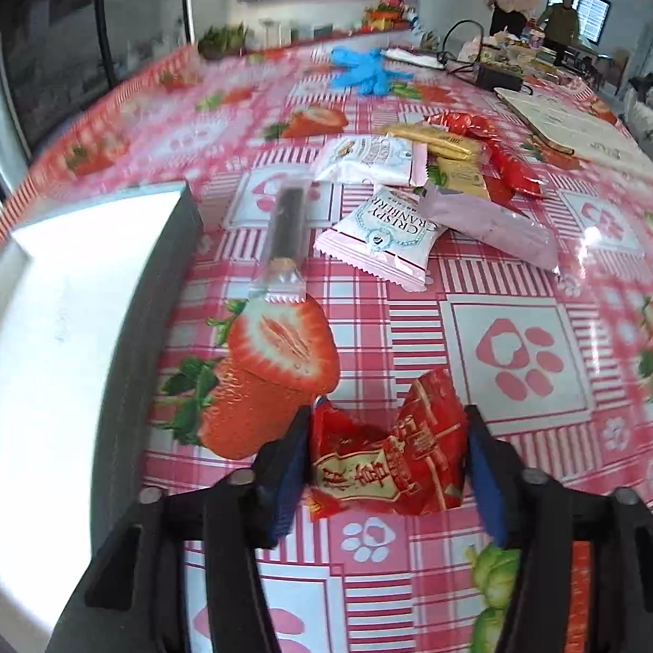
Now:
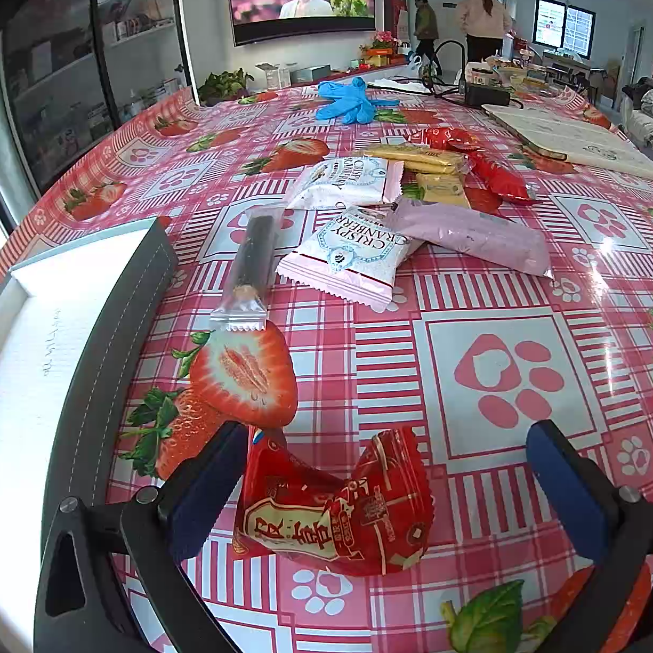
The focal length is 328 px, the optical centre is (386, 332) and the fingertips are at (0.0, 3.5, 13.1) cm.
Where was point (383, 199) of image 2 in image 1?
[410, 181]
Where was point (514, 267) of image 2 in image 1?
[526, 259]
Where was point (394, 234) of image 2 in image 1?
[425, 220]
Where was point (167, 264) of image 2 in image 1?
[195, 229]
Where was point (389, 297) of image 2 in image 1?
[421, 279]
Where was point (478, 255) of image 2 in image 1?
[497, 246]
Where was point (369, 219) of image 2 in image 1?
[402, 203]
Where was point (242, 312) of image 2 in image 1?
[281, 284]
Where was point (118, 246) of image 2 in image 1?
[139, 208]
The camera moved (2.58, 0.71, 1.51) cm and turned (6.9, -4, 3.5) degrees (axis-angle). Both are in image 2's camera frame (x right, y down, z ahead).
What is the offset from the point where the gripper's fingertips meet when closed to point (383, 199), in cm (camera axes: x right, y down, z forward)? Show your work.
Match in image 1: (410, 181)
Lens distortion: small
Corrected for the turn = (410, 181) rotated by (-6.9, 4, -3.5) degrees = (424, 224)
Shift in x = 424 - 383 = 41 px
Pixels from centre = 424 - 386 = 38 px
Depth = (focal length × move right - pixels from centre × move ahead) / shift = (328 × 2.58 - 38 × 1.51) / 41 = (846.24 - 57.38) / 41 = 788.86 / 41 = 19.2 cm
Right of the camera ≈ -0.2 cm
Down from the camera ≈ -8.3 cm
Offset = (right, down, depth) - fingertips = (-0.2, -8.3, 19.2) - (0.0, 3.5, 13.1) = (-0.2, -11.8, 6.1) cm
Would closing now pinch that exact spot? no
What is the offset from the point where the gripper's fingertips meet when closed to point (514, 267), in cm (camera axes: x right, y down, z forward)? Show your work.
Match in image 1: (526, 259)
Lens distortion: too large to triangulate
Estimated depth ≈ 15.8 cm
Right of the camera ≈ 6.6 cm
Down from the camera ≈ -3.3 cm
Offset = (right, down, depth) - fingertips = (6.6, -3.3, 15.8) - (0.0, 3.5, 13.1) = (6.6, -6.8, 2.7) cm
Would closing now pinch that exact spot? no
